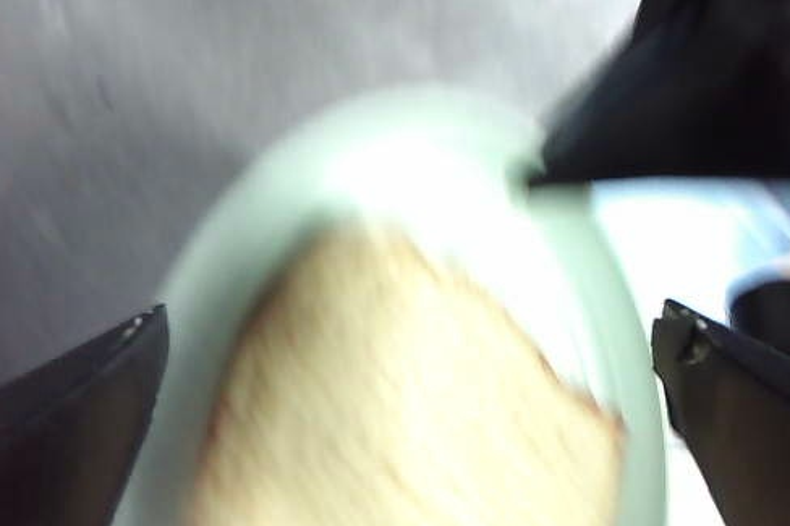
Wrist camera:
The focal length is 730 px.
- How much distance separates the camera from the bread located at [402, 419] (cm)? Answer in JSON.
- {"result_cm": 16.1}
